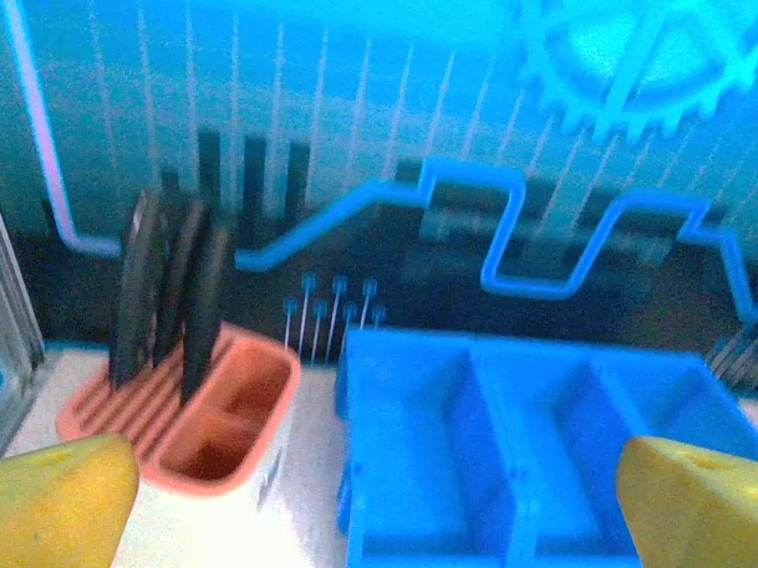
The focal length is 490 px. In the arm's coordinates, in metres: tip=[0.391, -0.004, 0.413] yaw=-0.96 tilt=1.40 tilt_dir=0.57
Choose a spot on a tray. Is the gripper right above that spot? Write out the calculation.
Tray: at (525, 551)
Going straight down, the gripper lands: below the picture
Gap right in the picture ≈ 0.199 m
Gap up in the picture ≈ 0.143 m
Picture right, in the arm's axes = (cos(yaw), sin(yaw)) = (cos(-0.96), sin(-0.96)) = (0.574, -0.819)
Picture up, in the arm's axes = (-sin(yaw), cos(yaw)) = (0.819, 0.574)
Move = gap right × picture right + gap up × picture up = 0.199 × (0.574, -0.819) + 0.143 × (0.819, 0.574) = (0.231, -0.081) m
Target = tip + move = (0.391, -0.004) + (0.231, -0.081) = (0.622, -0.085) m
Distance to move = √(0.231² + (-0.081)²) = 0.245 m
Lined up (within 0.02 m)? 0.245 ≥ 0.02, so no
